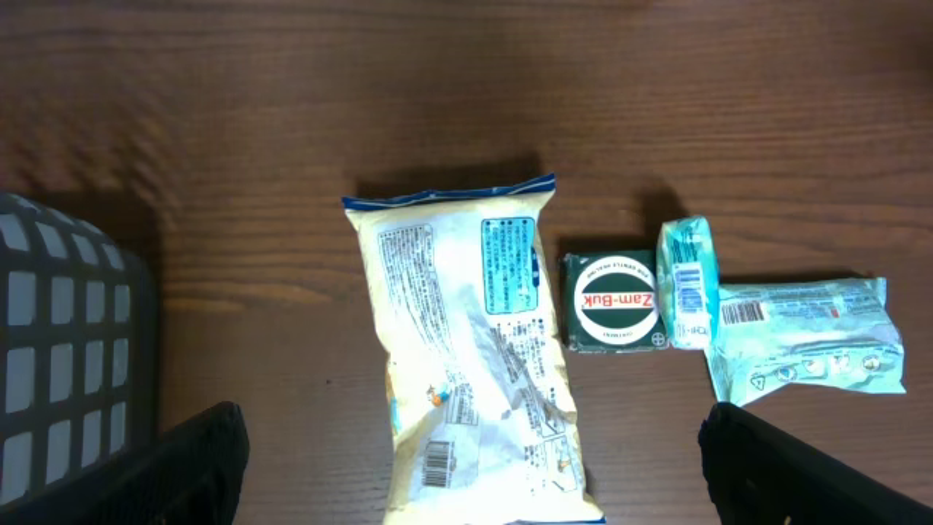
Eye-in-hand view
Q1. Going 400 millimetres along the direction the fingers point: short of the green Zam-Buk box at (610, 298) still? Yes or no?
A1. no

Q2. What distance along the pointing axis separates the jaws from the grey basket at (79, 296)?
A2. About 132 millimetres, forward only.

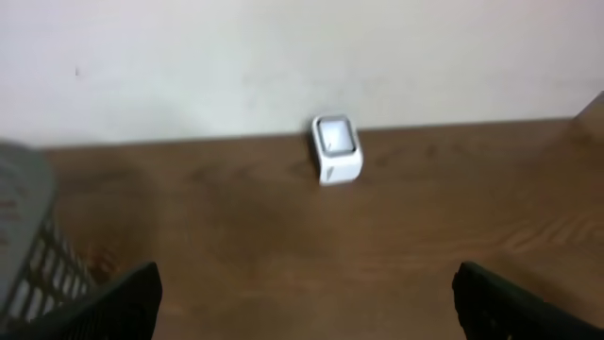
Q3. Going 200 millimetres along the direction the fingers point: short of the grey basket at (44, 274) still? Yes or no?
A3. no

